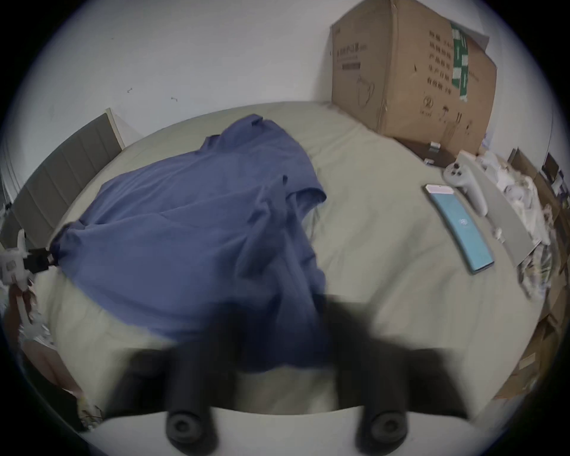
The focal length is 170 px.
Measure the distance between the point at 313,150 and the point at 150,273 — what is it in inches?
13.54

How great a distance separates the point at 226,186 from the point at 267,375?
28.4 centimetres

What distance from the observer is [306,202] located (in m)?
0.24

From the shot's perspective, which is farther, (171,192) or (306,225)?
(171,192)

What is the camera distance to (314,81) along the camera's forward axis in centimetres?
69.7

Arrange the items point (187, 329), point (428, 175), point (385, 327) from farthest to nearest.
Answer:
1. point (428, 175)
2. point (187, 329)
3. point (385, 327)

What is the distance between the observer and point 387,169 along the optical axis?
0.837ft

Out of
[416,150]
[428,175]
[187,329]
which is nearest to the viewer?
[187,329]

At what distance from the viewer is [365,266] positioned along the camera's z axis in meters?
0.14

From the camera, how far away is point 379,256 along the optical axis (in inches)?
5.88

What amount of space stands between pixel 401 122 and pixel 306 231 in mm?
468

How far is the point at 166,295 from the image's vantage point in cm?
16.7

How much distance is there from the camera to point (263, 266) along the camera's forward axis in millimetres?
180

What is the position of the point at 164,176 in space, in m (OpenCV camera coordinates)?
(-0.289, -0.125, 0.327)

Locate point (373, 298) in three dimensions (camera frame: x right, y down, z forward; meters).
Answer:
(0.076, 0.060, 0.124)

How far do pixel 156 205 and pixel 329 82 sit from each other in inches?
40.19

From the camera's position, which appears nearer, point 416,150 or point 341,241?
point 341,241

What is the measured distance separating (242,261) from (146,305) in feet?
0.48

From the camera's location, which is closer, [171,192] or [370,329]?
[370,329]

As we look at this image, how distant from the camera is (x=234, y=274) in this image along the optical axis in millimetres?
180

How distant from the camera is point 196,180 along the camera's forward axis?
1.009 ft

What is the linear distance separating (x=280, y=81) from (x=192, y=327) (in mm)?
1074

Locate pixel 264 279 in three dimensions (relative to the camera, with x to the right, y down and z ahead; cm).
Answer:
(-2.1, 5.4, 17.1)
